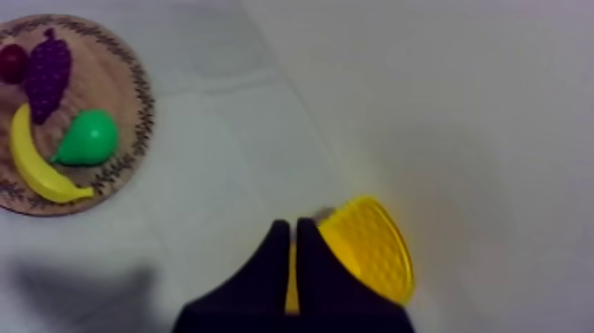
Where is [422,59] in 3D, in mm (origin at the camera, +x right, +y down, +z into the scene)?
(176, -163, 483)

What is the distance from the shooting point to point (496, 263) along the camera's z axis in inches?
19.68

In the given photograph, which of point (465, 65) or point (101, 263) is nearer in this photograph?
point (101, 263)

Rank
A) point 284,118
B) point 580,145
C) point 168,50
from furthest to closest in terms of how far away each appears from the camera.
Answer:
point 284,118, point 168,50, point 580,145

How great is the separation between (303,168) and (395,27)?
0.279m

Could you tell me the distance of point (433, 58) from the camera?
0.471 m

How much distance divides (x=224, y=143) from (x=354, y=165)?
24.2 cm

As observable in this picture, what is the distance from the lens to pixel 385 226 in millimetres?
525

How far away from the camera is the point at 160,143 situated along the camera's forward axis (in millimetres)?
431

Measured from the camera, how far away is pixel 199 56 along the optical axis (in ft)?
1.746

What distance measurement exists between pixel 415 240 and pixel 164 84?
49.3 cm

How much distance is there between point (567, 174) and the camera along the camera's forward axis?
392 millimetres

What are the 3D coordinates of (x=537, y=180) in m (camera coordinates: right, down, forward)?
(0.341, 0.018, 0.424)

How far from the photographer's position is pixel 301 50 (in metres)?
0.611

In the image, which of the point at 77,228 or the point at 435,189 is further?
the point at 435,189

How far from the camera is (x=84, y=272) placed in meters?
0.306

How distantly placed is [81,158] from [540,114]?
23.02 inches

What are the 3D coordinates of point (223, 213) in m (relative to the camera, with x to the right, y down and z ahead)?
(-0.113, 0.062, 0.454)

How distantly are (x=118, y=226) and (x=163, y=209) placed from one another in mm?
63

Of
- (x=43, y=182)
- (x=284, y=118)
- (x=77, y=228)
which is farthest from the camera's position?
(x=284, y=118)

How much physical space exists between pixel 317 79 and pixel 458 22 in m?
0.273

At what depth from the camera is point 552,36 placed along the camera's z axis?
0.351 metres

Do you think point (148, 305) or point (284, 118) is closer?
point (148, 305)
